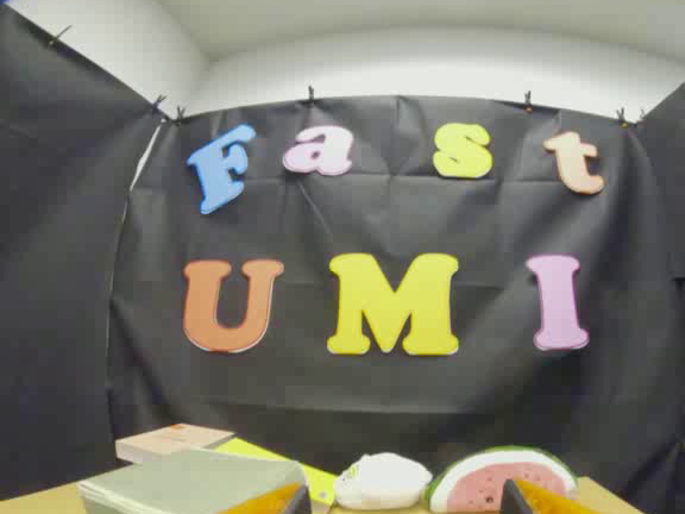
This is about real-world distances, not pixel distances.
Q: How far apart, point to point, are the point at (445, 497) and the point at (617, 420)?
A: The distance is about 61.3 centimeters.
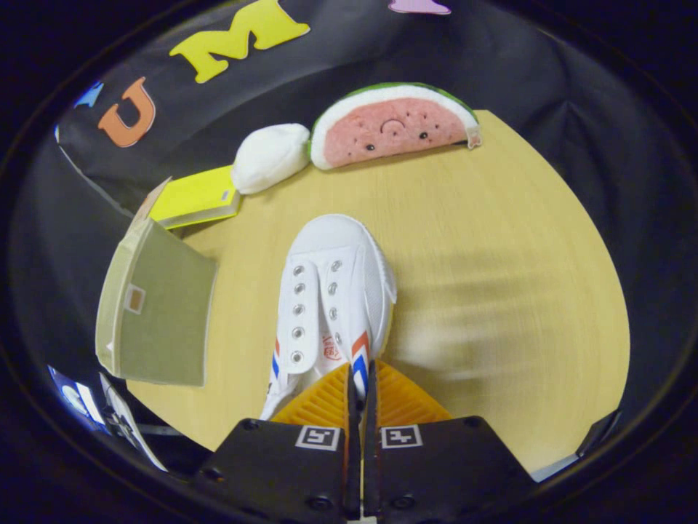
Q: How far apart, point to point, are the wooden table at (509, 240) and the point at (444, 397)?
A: The distance is about 21.8 centimeters.
